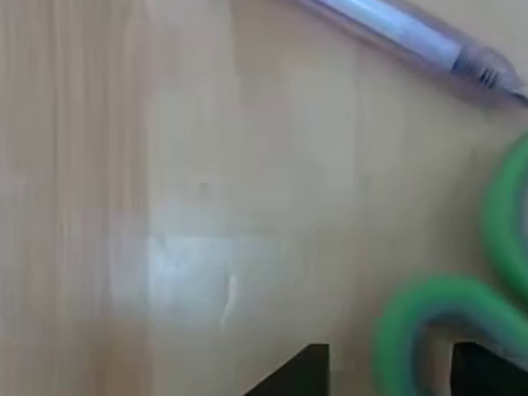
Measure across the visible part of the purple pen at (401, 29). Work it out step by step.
True span ≈ 1.0 cm
Edge pixels: (390, 51), (415, 6)
Span in the image = √((415 - 390)² + (51 - 6)²) = 51 px
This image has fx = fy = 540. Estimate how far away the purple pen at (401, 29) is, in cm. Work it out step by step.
Distance from the camera = focal length × true span / span in the image = 540 × 1.0 / 51 = 10.6 cm
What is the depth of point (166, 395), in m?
0.109
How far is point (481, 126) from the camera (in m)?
0.112
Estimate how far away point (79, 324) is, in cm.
10.8
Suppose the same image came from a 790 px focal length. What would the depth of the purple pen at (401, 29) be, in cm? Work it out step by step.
Distance from the camera = focal length × true span / span in the image = 790 × 1.0 / 51 = 15.5 cm
